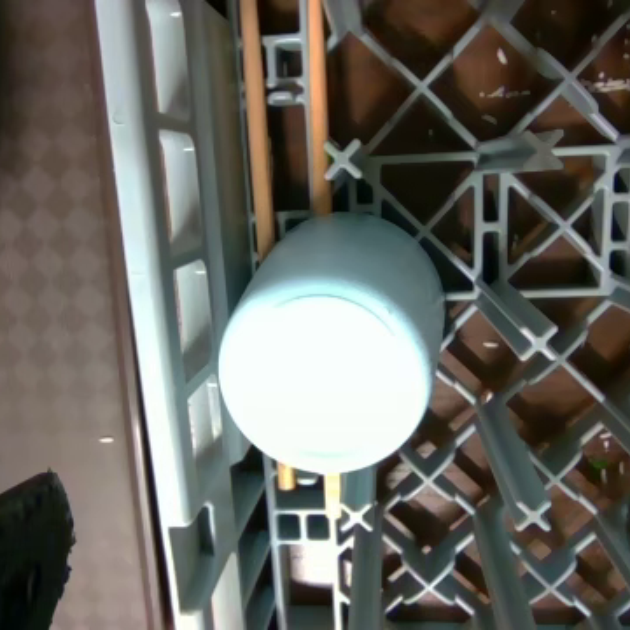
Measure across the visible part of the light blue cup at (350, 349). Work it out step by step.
Physical span ≈ 5.5 cm
Edges: (241, 295), (431, 390)
Apparent span = √((431 − 241)² + (390 − 295)²) = 212 px
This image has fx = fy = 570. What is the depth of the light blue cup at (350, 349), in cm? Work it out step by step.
Distance = focal length × physical span / apparent span = 570 × 5.5 / 212 = 14.8 cm
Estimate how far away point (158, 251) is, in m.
0.155
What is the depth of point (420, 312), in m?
0.157
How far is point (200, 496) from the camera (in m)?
0.181
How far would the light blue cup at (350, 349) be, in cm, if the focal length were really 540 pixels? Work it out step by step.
Distance = focal length × physical span / apparent span = 540 × 5.5 / 212 = 14.0 cm
